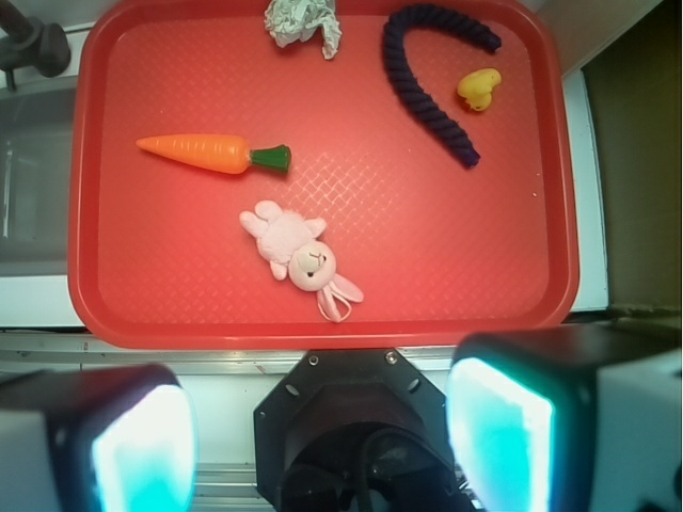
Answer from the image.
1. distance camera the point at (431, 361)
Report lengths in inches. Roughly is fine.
11 inches.
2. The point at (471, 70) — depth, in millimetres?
303 millimetres.
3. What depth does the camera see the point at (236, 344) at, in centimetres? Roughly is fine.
28 centimetres.
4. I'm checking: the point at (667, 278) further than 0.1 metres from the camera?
Yes.
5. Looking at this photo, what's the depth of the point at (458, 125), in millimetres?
285 millimetres.
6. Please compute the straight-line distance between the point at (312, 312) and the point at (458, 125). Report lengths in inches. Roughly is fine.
8 inches.
